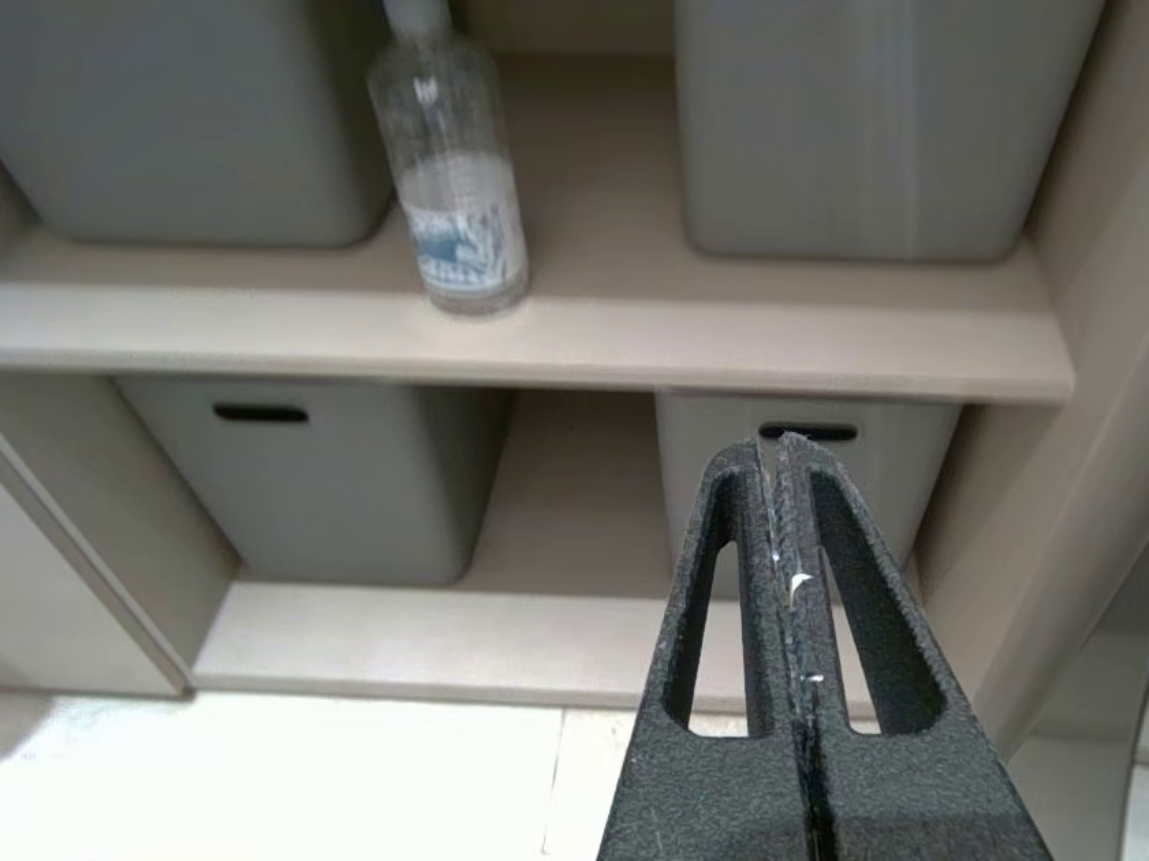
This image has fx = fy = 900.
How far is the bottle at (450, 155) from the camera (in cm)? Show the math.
True size ≈ 6.6 cm
Edges: (391, 165), (506, 146)
Apparent size = √((506 - 391)² + (165 - 146)²) = 117 px
Depth = focal length × true size / apparent size = 900 × 6.6 / 117 = 50.8 cm
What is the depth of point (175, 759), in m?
0.849
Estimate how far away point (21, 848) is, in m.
0.793
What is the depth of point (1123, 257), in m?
0.494
